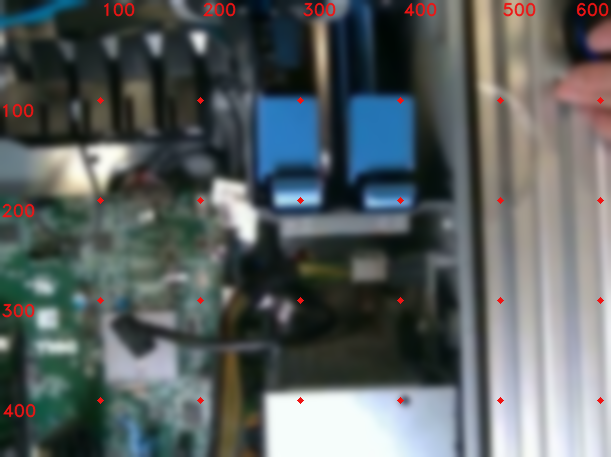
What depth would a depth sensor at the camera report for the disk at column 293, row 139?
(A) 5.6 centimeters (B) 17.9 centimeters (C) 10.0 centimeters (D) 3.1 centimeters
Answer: (B) 17.9 centimeters
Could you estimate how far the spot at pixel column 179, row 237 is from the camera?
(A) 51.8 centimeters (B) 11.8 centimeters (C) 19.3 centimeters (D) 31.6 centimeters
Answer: (D) 31.6 centimeters
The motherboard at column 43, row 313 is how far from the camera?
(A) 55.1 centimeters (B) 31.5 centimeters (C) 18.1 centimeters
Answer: (B) 31.5 centimeters
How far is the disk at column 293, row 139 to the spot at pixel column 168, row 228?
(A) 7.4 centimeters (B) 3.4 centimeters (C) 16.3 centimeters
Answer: (C) 16.3 centimeters
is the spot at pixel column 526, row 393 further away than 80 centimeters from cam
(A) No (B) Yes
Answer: (A) No
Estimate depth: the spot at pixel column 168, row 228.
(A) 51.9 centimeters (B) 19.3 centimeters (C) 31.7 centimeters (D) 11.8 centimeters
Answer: (C) 31.7 centimeters
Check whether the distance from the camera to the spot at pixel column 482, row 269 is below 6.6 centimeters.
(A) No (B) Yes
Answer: (A) No
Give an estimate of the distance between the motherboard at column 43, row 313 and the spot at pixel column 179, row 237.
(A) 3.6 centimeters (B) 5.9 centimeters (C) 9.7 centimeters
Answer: (C) 9.7 centimeters
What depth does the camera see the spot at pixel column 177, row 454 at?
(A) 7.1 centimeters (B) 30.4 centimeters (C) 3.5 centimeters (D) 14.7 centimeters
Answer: (B) 30.4 centimeters
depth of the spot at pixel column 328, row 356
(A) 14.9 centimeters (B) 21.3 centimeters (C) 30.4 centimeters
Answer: (B) 21.3 centimeters
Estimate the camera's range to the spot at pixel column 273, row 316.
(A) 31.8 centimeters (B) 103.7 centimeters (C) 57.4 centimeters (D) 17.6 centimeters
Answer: (A) 31.8 centimeters
